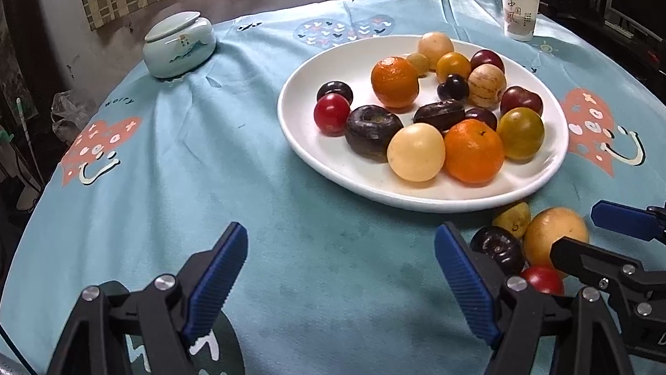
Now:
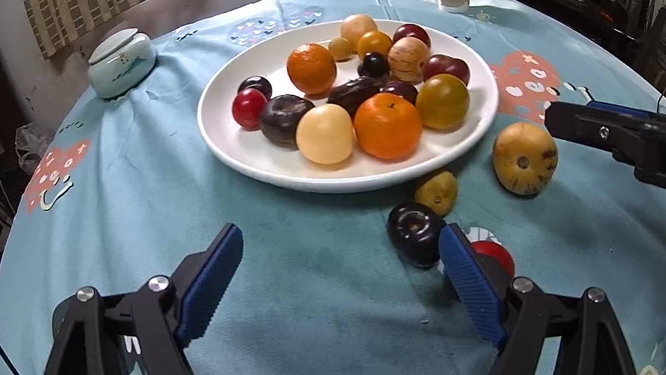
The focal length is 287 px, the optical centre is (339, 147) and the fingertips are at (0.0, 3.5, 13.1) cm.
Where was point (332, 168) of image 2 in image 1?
[417, 186]
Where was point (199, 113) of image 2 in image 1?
[280, 111]
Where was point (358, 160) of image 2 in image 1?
[441, 181]
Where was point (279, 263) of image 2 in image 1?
[361, 274]
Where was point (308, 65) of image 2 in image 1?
[395, 79]
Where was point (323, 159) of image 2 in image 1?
[413, 176]
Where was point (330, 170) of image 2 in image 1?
[415, 188]
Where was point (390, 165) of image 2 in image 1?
[472, 189]
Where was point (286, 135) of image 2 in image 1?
[376, 148]
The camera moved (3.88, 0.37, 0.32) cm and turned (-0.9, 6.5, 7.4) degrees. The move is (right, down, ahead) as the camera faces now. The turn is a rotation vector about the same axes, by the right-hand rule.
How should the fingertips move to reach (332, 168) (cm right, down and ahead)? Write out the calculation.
Match in image 1: (417, 186)
Lens distortion: small
Corrected for the turn = (417, 186) rotated by (0.9, -6.5, -7.4) degrees = (387, 173)
Disparity in x = 387 − 332 = 55 px
Pixels from centre = 387 − 339 = 48 px
Depth = (focal length × move right − pixels from centre × move ahead) / disparity = (287 × 3.88 − 48 × 0.32) / 55 = (1113.56 − 15.36) / 55 = 1098.2 / 55 = 20.0 cm
Right of the camera = (x − centre x) × depth / focal length = (332 − 339) × 20.0 / 287 = -0.5 cm
Down from the camera = (y − centre y) × depth / focal length = (168 − 147) × 20.0 / 287 = 1.5 cm
Offset = (right, down, depth) − fingertips = (-0.5, 1.5, 20.0) − (0.0, 3.5, 13.1) = (-0.5, -2.0, 6.9) cm
Is that point where the fingertips would close? no
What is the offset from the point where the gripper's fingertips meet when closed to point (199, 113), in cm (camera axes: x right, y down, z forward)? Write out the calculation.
Match in image 1: (280, 111)
Lens distortion: too large to triangulate
Depth by eye ≈ 20.9 cm
Right of the camera ≈ -11.2 cm
Down from the camera ≈ -2.7 cm
Offset = (right, down, depth) − fingertips = (-11.2, -2.7, 20.9) − (0.0, 3.5, 13.1) = (-11.2, -6.2, 7.8) cm
Is that point where the fingertips would close? no
